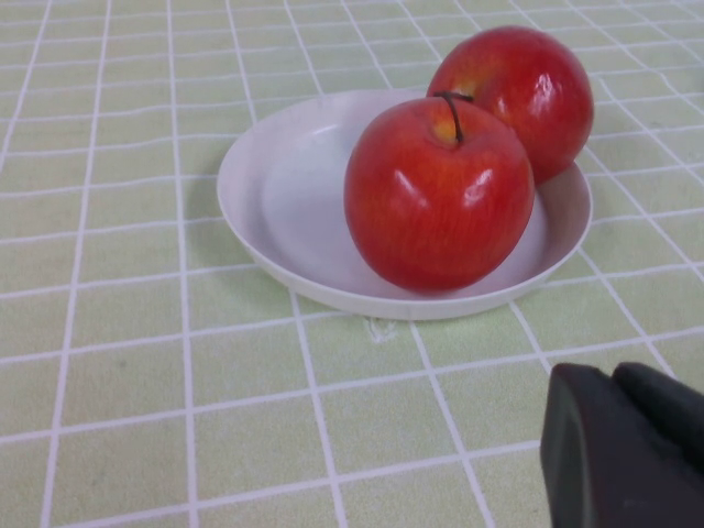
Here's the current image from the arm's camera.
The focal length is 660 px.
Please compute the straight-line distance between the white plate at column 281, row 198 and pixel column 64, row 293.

roughly 11.6cm

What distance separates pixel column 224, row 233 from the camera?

I'd estimate 33.6cm.

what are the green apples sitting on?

they're red, not green; on a white plate

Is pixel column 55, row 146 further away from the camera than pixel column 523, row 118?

yes

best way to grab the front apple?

open wide, grip gently around its sides

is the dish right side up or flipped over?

It's right side up, with its open side facing up.

